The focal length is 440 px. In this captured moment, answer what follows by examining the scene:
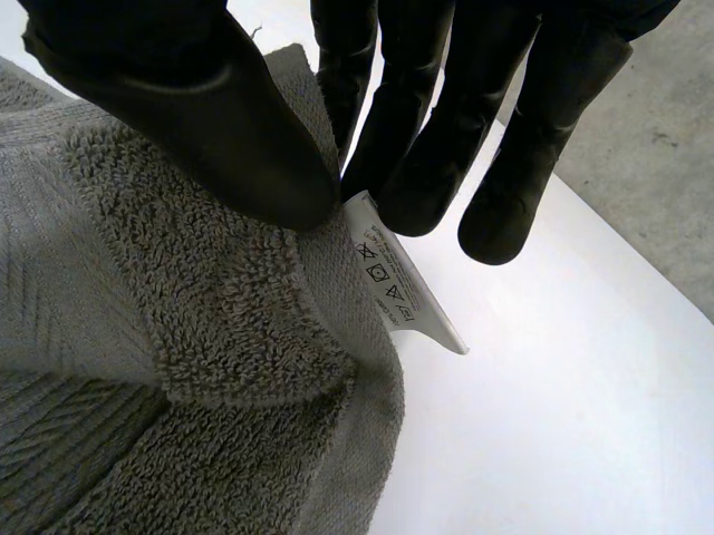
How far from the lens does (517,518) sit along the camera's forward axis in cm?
19.1

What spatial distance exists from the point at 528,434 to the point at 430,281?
0.097m

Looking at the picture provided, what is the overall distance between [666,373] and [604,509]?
19.3 centimetres

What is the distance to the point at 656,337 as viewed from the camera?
39.6cm

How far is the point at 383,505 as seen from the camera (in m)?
0.162

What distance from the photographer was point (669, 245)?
0.543 m

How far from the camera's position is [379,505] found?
0.161 meters

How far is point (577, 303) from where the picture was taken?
34.7 centimetres

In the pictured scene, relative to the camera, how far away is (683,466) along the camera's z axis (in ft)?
0.952

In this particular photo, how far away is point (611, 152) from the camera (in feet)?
1.755

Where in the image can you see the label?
(396, 284)

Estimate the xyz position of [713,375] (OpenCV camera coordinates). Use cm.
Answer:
(35.3, 10.9, 42.7)

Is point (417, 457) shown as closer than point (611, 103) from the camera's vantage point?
Yes

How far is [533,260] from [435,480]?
0.745ft

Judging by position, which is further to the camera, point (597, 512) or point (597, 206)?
point (597, 206)

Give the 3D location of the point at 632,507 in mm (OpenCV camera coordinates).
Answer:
(151, 133, 236)

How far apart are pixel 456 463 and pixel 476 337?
80 millimetres

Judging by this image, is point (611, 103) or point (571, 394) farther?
point (611, 103)
